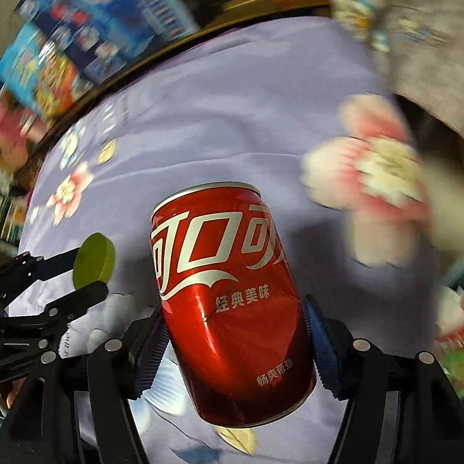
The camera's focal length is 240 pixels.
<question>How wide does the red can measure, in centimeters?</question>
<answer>5.7</answer>
